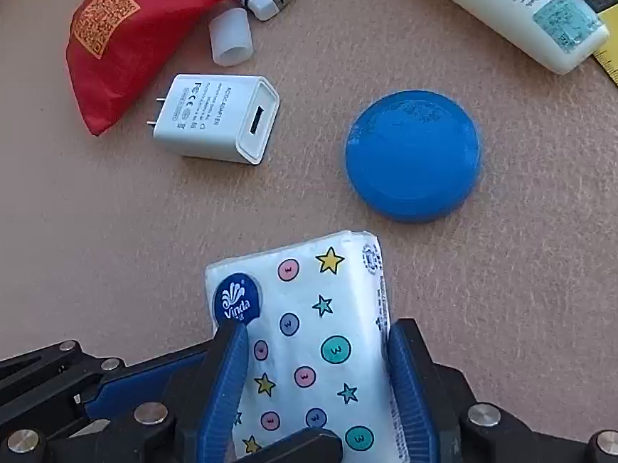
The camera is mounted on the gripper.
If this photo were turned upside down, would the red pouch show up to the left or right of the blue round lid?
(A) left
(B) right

B

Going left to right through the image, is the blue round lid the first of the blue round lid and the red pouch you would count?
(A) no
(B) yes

A

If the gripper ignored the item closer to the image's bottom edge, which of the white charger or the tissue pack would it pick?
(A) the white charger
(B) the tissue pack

A

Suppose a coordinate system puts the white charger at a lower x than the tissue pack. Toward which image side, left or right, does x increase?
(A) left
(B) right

B

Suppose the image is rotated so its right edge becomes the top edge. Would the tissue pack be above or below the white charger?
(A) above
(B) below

A

